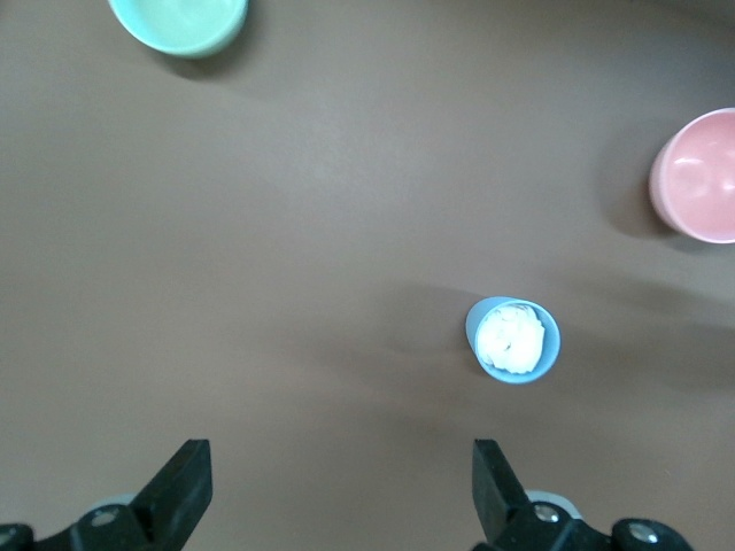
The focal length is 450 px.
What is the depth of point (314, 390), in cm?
52.2
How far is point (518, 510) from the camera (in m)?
0.109
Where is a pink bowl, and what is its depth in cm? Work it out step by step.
Pixel: (693, 172)
Endpoints: (692, 122), (692, 235)
Apparent span = 235 - 122 = 113 px
Physical span ≈ 11.4 cm
Depth = focal length * physical span / apparent span = 450 * 11.4 / 113 = 45.4 cm
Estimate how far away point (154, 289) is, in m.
0.513
